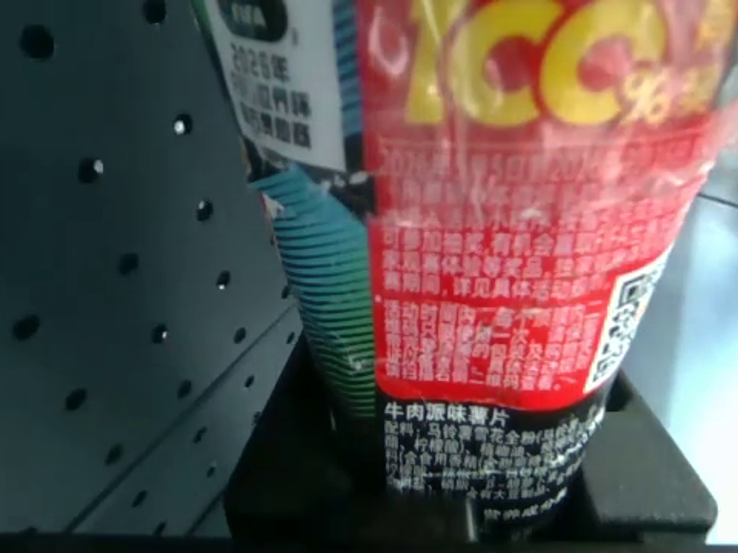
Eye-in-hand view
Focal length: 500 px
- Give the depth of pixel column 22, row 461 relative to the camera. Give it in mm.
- Roughly 116 mm from the viewpoint.
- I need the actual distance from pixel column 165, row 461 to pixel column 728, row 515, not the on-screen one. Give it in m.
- It comes to 0.22 m.
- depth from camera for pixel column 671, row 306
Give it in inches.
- Roughly 12 in from the viewpoint.
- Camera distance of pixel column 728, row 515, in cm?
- Estimated at 20 cm.
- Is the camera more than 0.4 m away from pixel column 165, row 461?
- no
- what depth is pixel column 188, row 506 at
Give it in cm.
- The camera is 18 cm from pixel column 188, row 506.
